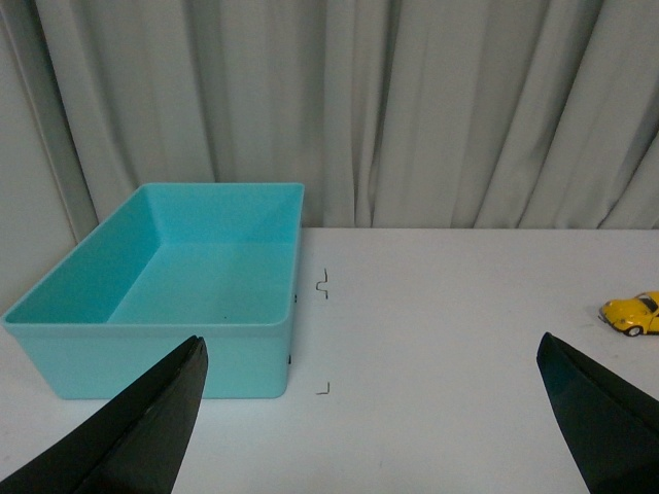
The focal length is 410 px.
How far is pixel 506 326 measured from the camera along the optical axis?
1.616 feet

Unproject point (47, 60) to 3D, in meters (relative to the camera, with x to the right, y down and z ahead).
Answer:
(-0.361, -0.248, 0.523)

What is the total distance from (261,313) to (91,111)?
0.351m

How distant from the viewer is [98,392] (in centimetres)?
38.2

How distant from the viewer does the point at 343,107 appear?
1.768 feet

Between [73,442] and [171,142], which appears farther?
[171,142]

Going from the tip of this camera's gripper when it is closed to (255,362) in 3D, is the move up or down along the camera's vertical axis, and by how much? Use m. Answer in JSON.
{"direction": "down", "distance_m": 0.073}

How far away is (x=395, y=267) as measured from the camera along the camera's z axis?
60.0 centimetres

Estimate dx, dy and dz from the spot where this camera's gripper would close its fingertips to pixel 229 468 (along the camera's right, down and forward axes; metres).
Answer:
(-0.092, 0.157, 0.236)

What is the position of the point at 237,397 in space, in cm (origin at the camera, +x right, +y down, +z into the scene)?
(-8.8, 13.9, 39.5)

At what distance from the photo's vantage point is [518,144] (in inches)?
23.12

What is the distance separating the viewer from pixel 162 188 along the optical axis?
0.578 meters

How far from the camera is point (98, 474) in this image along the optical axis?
6.1 centimetres

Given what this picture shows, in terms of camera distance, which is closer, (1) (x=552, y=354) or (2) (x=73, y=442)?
(2) (x=73, y=442)

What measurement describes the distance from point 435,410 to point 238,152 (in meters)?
0.426

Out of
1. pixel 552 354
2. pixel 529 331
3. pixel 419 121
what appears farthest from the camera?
pixel 419 121

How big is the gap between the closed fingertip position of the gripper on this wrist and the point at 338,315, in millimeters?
404

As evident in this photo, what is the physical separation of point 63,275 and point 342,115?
377 mm

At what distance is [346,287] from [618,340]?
1.080ft

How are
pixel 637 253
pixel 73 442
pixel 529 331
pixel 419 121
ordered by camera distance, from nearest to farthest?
pixel 73 442 → pixel 529 331 → pixel 419 121 → pixel 637 253

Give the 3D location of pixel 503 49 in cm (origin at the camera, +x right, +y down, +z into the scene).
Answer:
(22.6, -26.4, 52.9)

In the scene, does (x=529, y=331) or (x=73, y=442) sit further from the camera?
(x=529, y=331)

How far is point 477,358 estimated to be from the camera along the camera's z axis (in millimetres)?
448

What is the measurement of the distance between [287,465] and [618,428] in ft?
1.031

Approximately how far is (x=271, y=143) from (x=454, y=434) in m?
0.436

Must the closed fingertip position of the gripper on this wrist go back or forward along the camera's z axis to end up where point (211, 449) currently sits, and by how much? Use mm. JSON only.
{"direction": "forward", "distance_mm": 251}

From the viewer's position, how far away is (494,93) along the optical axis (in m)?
0.558
